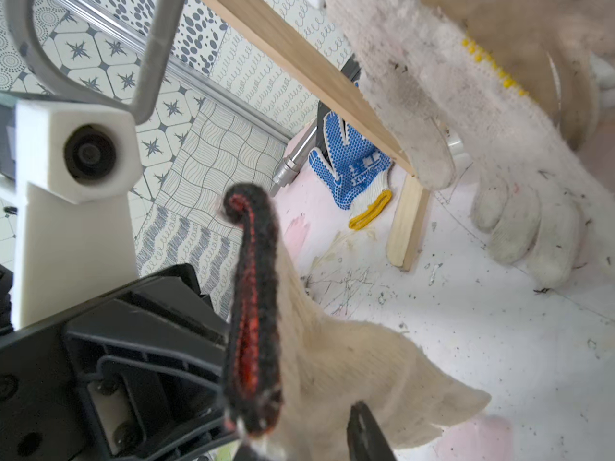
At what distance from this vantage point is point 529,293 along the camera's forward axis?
8.51 inches

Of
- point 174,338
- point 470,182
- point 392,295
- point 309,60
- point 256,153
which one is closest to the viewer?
point 174,338

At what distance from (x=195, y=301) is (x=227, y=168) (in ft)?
2.61

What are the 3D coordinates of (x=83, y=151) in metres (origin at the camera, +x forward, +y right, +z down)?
(0.120, -0.083, -0.027)

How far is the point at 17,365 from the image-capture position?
0.10m

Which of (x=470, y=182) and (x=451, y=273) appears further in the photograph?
(x=470, y=182)

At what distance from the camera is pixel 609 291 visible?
0.588 feet

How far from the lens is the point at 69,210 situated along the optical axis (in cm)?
12.3

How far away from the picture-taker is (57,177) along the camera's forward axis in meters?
0.11

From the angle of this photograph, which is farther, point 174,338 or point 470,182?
point 470,182

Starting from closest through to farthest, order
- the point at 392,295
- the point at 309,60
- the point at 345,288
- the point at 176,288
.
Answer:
the point at 176,288 < the point at 309,60 < the point at 392,295 < the point at 345,288

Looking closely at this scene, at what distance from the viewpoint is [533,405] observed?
18.8 cm

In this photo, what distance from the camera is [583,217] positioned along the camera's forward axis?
0.17 meters

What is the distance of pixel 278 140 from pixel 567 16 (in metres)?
0.84

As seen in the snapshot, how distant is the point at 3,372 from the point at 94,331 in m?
0.03

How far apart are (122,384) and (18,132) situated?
0.09m

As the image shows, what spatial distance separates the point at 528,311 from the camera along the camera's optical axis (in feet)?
0.69

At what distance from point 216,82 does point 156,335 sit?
2.874ft

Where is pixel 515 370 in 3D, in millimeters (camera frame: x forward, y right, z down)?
(204, 133, 84)

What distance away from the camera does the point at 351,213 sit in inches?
17.26

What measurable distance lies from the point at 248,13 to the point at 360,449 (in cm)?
27.0

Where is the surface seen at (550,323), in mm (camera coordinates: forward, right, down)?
(198, 151, 54)

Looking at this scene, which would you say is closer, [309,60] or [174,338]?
[174,338]
